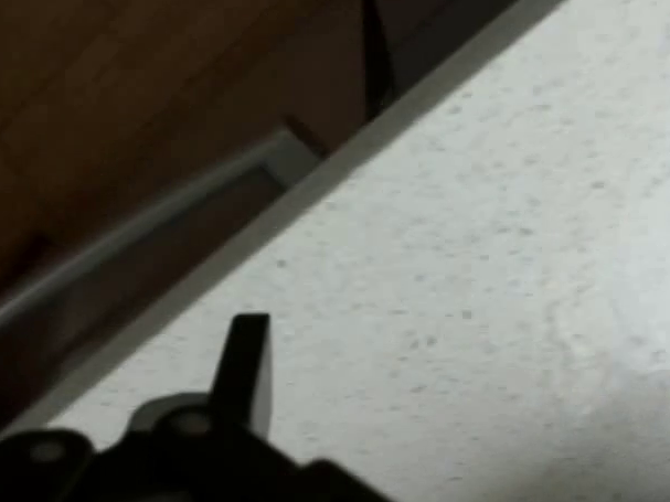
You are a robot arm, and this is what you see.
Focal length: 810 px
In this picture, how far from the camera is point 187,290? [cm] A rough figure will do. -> 30 centimetres.
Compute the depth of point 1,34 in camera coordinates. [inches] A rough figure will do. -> 42 inches.
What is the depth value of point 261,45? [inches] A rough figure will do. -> 42 inches.
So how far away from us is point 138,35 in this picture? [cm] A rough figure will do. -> 108 centimetres.
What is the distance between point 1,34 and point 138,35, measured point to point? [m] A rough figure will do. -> 0.18 metres.
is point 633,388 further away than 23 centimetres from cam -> Yep.
